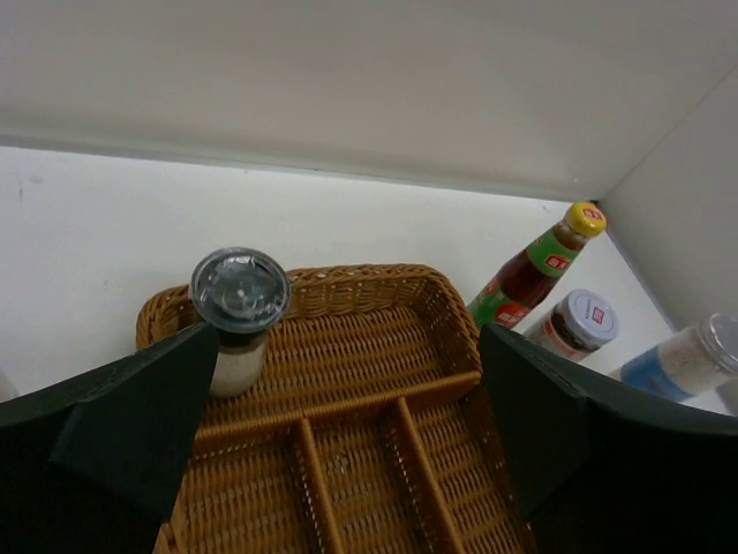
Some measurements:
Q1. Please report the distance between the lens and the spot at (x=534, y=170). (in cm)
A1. 72.1 cm

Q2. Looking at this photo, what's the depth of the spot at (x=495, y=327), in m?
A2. 0.135 m

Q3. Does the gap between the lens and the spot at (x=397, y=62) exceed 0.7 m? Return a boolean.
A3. false

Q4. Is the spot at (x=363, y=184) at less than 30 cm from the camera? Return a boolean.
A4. false

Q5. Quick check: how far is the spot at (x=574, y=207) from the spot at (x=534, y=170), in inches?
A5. 14.5 in

